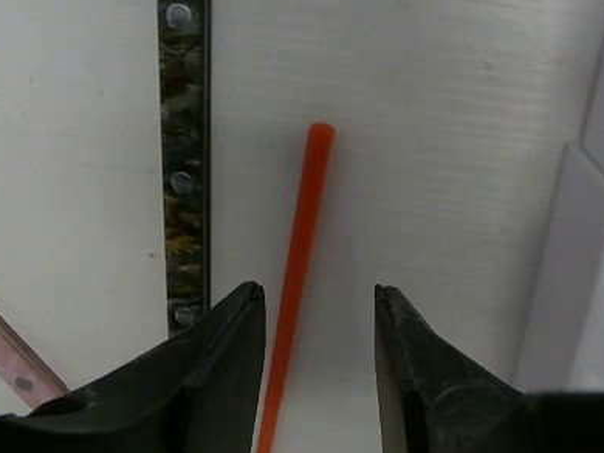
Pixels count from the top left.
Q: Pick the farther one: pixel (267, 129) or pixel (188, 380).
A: Pixel (267, 129)
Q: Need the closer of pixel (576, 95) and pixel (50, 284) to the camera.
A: Pixel (576, 95)
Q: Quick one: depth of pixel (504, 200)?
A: 17.3 centimetres
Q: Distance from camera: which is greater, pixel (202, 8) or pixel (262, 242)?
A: Pixel (262, 242)
